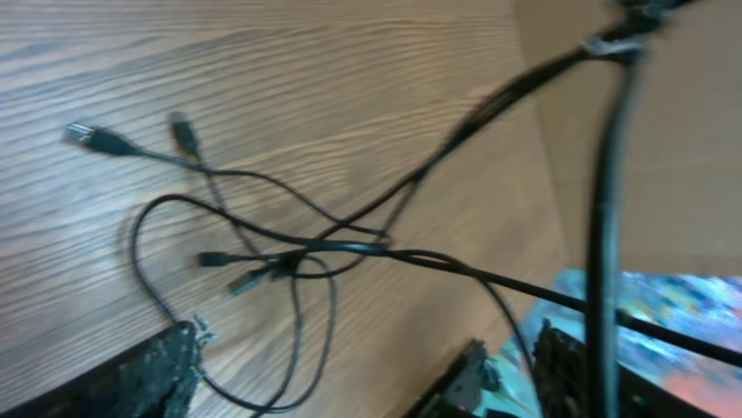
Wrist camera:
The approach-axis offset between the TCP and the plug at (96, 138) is 0.208 m.
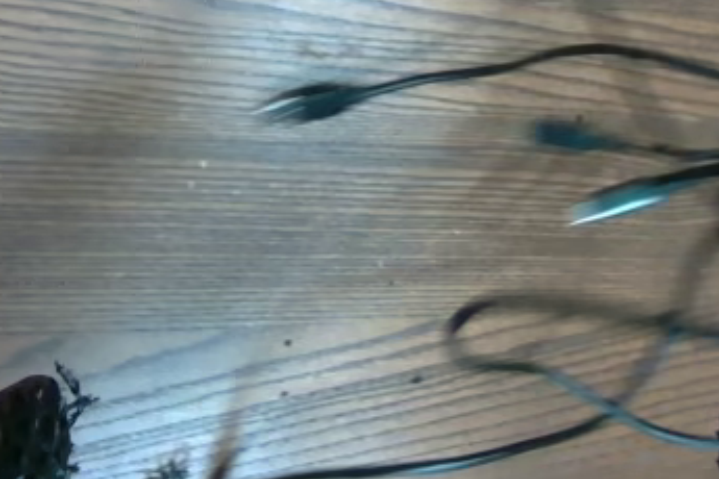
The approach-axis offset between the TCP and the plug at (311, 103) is 0.226 m.
